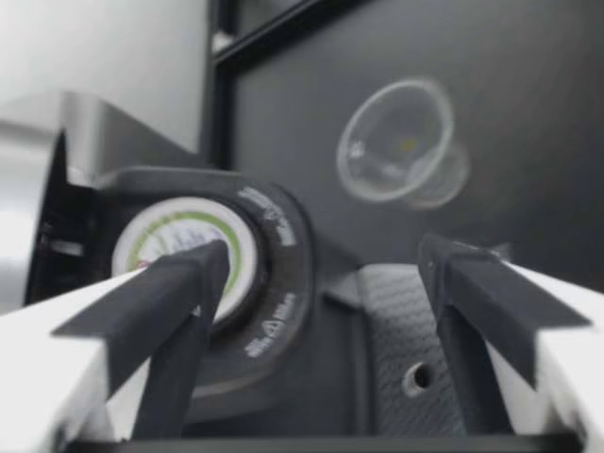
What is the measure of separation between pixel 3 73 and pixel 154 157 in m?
0.34

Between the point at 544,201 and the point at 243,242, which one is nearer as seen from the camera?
the point at 243,242

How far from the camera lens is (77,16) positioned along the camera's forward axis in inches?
24.59

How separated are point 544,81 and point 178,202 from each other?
0.32 meters

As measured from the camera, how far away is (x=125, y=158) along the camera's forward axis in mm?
283

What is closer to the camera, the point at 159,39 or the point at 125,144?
the point at 125,144

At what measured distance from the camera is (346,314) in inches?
16.91

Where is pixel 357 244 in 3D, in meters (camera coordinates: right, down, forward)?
(0.031, 0.019, 0.511)

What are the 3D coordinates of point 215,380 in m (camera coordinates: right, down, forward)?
(-0.036, 0.054, 0.204)

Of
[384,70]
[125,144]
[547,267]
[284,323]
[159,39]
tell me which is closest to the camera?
[284,323]

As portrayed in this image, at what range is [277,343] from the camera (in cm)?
21.5

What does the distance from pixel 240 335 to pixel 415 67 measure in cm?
37.3

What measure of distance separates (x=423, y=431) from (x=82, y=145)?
279mm

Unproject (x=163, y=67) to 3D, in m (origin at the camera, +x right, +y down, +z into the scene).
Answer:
(-0.181, -0.179, 0.692)

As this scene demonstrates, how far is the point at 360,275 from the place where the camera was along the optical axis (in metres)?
0.46

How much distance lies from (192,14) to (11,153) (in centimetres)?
61.4

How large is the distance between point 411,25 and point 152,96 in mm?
301

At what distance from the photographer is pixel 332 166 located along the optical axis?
21.82 inches

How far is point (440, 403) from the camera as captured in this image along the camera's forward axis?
0.40 metres

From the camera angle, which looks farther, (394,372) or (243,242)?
(394,372)

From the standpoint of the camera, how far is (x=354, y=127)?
1.516 ft

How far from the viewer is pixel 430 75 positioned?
0.51 m

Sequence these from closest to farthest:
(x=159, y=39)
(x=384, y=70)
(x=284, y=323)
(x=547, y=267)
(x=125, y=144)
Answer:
(x=284, y=323) → (x=125, y=144) → (x=547, y=267) → (x=384, y=70) → (x=159, y=39)
